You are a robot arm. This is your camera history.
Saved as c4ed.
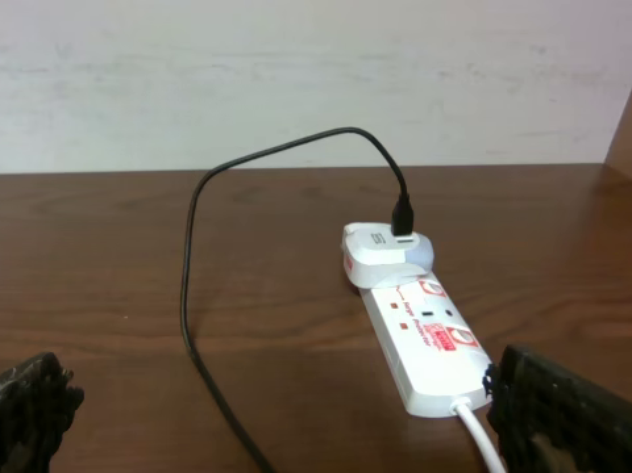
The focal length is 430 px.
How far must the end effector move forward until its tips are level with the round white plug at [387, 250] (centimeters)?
Around 23.2 centimeters
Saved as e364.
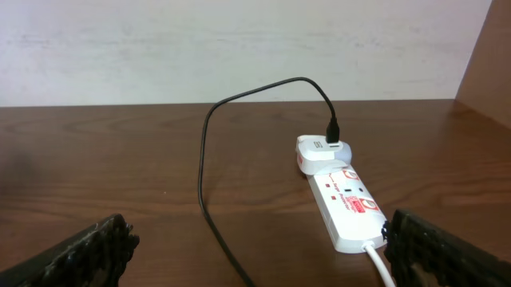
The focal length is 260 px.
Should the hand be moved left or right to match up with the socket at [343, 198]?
Right
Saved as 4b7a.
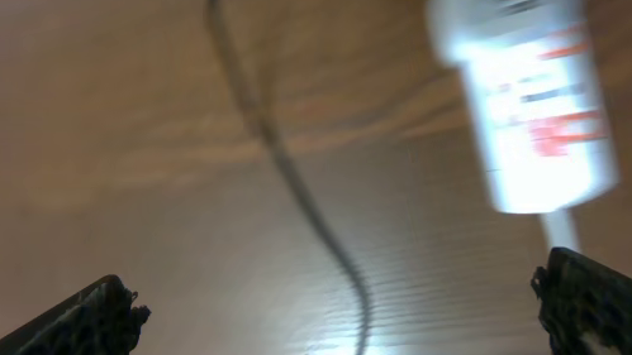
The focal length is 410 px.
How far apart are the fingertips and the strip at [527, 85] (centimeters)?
Around 21.9 centimeters
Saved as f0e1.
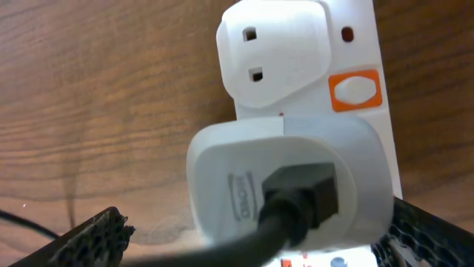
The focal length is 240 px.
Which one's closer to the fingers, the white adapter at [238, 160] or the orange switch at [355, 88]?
The white adapter
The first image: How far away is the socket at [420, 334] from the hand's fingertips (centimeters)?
Around 23.1 centimeters
